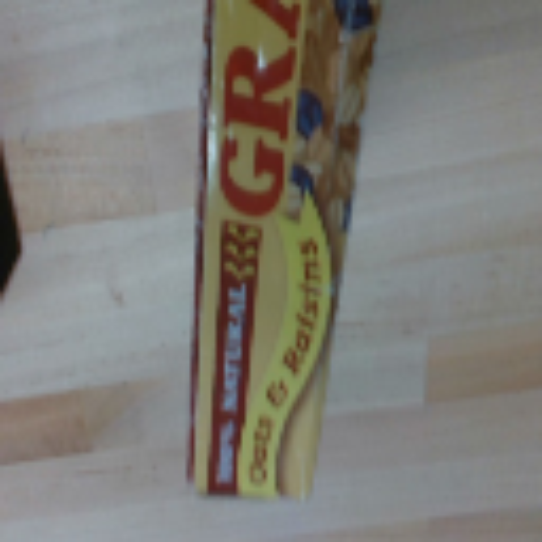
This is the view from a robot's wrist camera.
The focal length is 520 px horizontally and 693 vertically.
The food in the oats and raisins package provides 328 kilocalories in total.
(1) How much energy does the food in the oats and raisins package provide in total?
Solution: It provides 328 kilocalories in total.
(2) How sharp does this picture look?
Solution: It is rather soft and blurry, though the larger lettering can still be read.
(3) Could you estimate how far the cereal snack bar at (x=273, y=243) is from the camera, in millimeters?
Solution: It's about 133 millimeters away.
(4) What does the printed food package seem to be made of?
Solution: Thin cardboard
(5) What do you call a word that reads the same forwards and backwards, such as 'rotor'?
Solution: A palindrome
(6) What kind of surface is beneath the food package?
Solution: A light wooden surface
